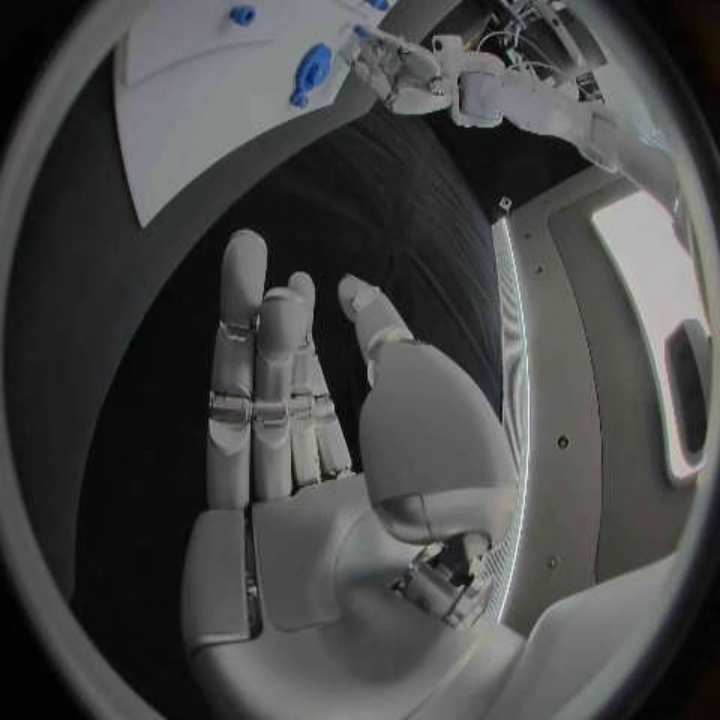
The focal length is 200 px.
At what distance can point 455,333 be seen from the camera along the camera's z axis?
1.142 metres

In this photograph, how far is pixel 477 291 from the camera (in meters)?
1.500

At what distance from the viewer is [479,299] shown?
1.489 metres

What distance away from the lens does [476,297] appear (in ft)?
4.748

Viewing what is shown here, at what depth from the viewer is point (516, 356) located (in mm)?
1623

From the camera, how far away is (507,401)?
1498 millimetres

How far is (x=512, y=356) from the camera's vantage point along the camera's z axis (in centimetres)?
165.8

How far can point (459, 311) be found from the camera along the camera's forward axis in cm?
121.6
